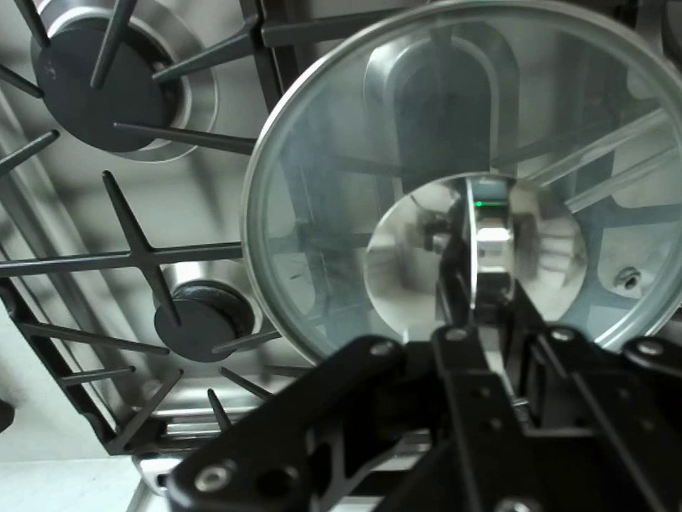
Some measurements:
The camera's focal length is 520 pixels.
**What's the camera's distance to the lid at x=405, y=264? No need to be exact. Don't use digits.**
Eighteen centimetres.

**Who's farther from the camera here, the surface at x=278, y=80 or the surface at x=212, y=306?**
The surface at x=212, y=306.

**Tell me the distance from the viewpoint to the surface at x=192, y=478. No need to be exact. Don't use digits.**
Eight centimetres.

**quick q: the surface at x=618, y=377 farther from cam than the surface at x=168, y=262? Return a boolean.**
False

**What's the z-distance of the surface at x=611, y=268 from the camera? No need to be exact. Don't use digits.**
Nineteen centimetres.

**camera to the surface at x=185, y=150 distance pls
No need to be exact. Don't use digits.**
Forty-two centimetres.

